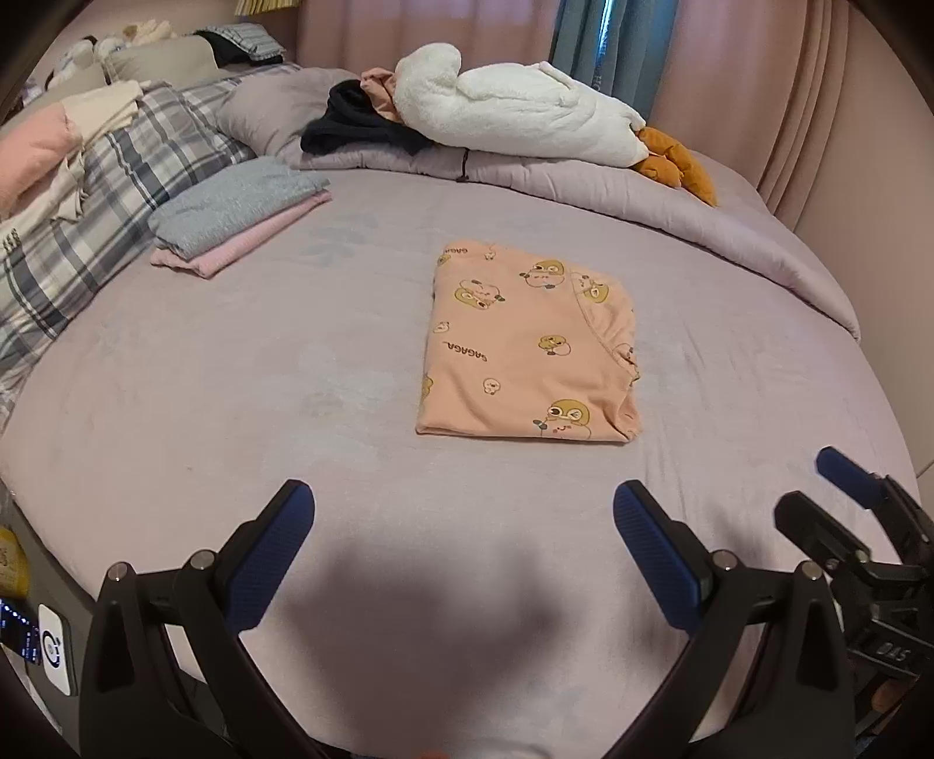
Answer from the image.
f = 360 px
Question: Which is farther from the spot the photo was taken from, the orange toy at (678,164) or the white plush at (514,111)? Tell me briefly.
Answer: Looks like the orange toy.

Question: Calculate the distance from the orange toy at (678,164) to the small peach garment at (529,345). In centimeters, please. Tell me briefly.
Answer: Roughly 72.7 centimetres in a straight line.

Question: How broad is the small peach garment at (529,345)? In centimeters, please. Tell me briefly.
Answer: Roughly 16.3 centimetres.

Question: how far is it the white plush at (514,111) to the lilac bed at (234,380)
In centimeters, please. Tell me briefly.
Answer: Somewhere around 53.5 centimetres.

Question: Find the distance between the small peach garment at (529,345) and the camera. In centimeters, please. Tell me briefly.
Answer: Its depth is about 28.1 centimetres.

